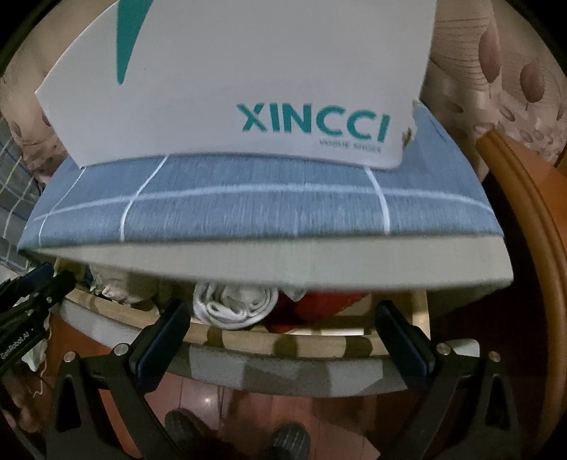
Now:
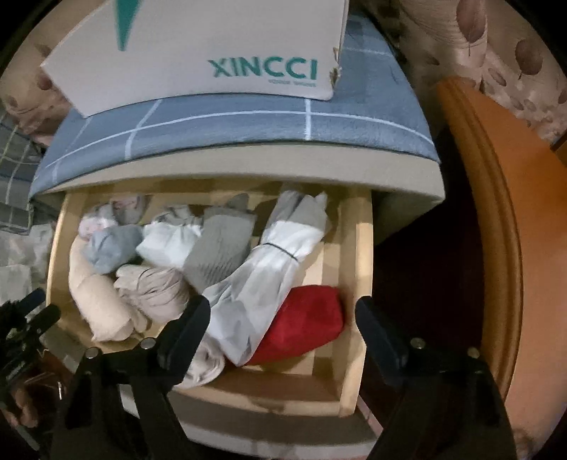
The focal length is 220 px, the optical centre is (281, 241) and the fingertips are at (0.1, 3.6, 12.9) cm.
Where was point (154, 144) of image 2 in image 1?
[158, 225]
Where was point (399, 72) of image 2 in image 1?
[442, 128]
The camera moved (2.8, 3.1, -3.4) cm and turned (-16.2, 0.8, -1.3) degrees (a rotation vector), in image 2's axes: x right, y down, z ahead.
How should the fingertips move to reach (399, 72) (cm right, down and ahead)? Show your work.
In image 1: (442, 128)
Lens distortion: too large to triangulate
Estimated depth ≈ 13.5 cm
Right of the camera ≈ 11.0 cm
Down from the camera ≈ -15.7 cm
Offset = (right, down, depth) - fingertips = (11.0, -15.7, 13.5) - (0.1, 3.6, 12.9) = (10.9, -19.3, 0.6) cm
Is that point where the fingertips would close? no
